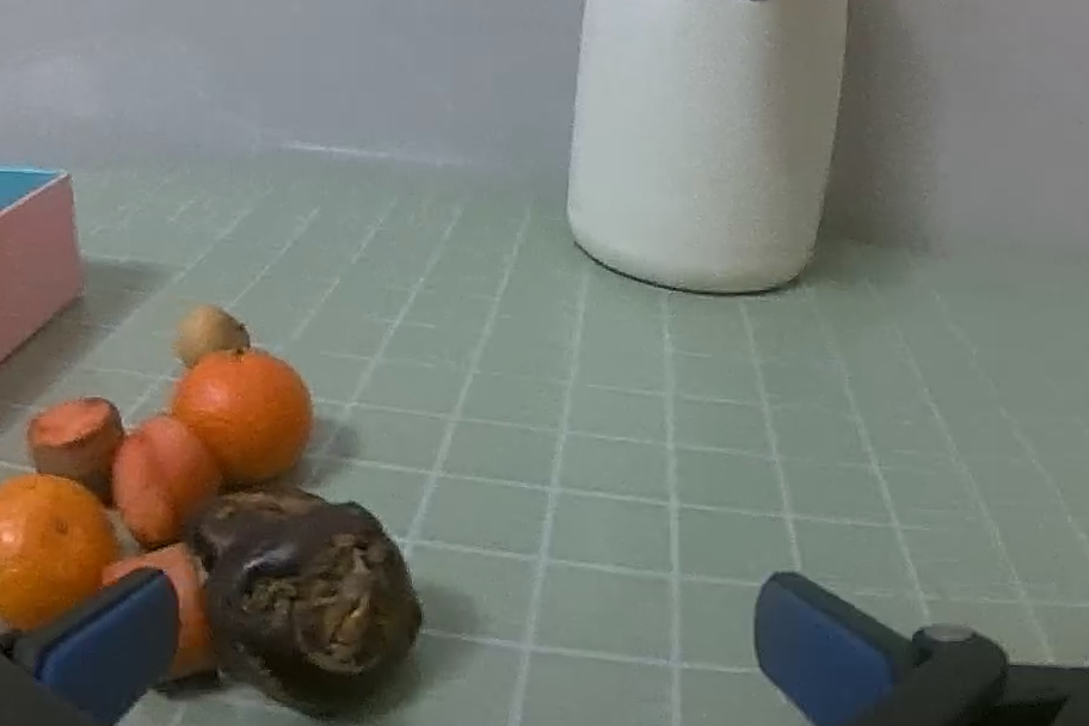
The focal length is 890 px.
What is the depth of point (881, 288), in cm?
43.6
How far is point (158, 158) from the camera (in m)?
0.586
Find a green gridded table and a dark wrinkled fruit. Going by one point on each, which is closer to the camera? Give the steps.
Green gridded table: pixel (850, 451), depth ≈ 30.0 cm
Dark wrinkled fruit: pixel (312, 589), depth ≈ 18.2 cm
Comparison: 18.2 < 30.0
Closer: dark wrinkled fruit
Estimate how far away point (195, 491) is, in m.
0.240
